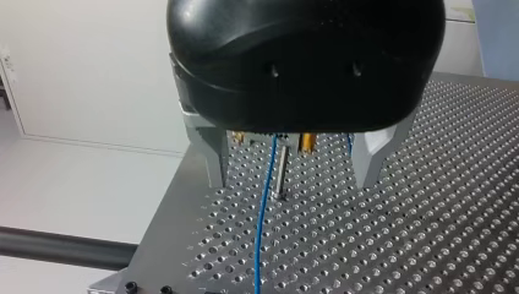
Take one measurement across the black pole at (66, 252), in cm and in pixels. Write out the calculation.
Real span ≈ 2.9 cm
Edge pixels: (65, 264), (68, 236)
Span in pixels = sqrt((68 - 65)^2 + (264 - 236)^2) = 28 px
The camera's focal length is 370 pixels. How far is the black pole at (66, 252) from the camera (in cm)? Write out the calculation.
Distance from the camera = focal length * real span / span in pixels = 370 * 2.9 / 28 = 38.3 cm
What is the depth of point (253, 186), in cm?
46.6
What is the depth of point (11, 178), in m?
1.51
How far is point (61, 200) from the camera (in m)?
1.43
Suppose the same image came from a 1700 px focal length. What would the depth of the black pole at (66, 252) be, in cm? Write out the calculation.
Distance from the camera = focal length * real span / span in pixels = 1700 * 2.9 / 28 = 176.1 cm
